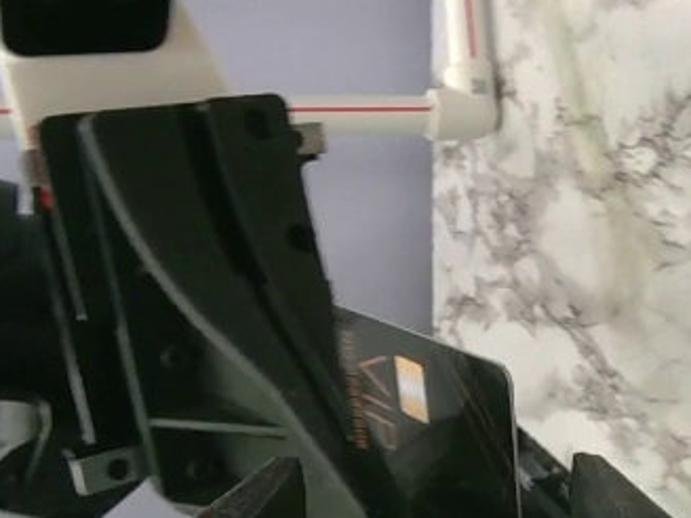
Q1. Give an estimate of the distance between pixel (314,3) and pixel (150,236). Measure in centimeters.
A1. 59.3 centimeters

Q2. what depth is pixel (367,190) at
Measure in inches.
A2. 30.8 inches

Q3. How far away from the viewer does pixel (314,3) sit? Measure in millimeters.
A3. 747 millimeters

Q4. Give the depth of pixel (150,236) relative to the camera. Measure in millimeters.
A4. 193 millimeters

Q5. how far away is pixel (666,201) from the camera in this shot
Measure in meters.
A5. 0.375 meters

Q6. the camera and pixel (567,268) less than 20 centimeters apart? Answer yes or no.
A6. no

